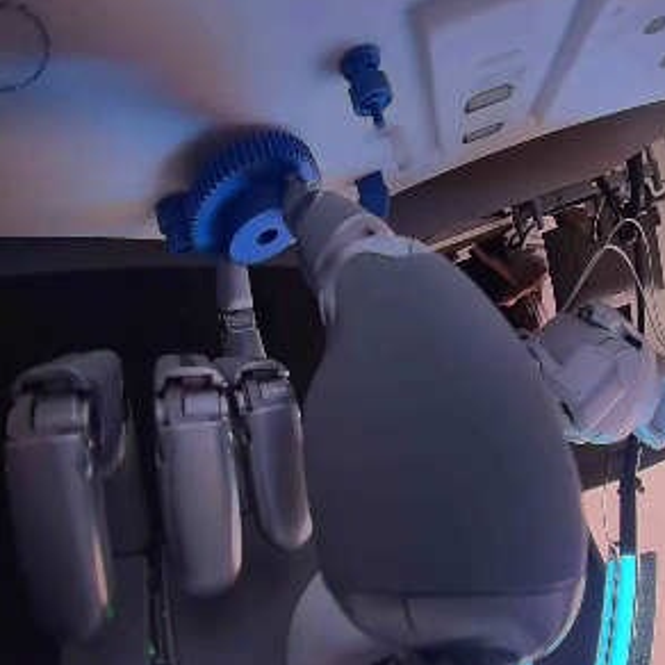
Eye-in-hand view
the point at x=165, y=108 observed depth (centimetres) = 7.7
the small blue peg located at x=367, y=78 observed depth (centimetres) = 8.6
the point at x=206, y=28 observed depth (centimetres) = 5.8
the point at x=274, y=231 observed depth (centimetres) = 14.5
the point at x=274, y=199 observed depth (centimetres) = 13.0
the point at x=461, y=78 observed depth (centimetres) = 9.9
nearer item, the point at x=258, y=183 vs the point at x=294, y=28 = point at x=294, y=28
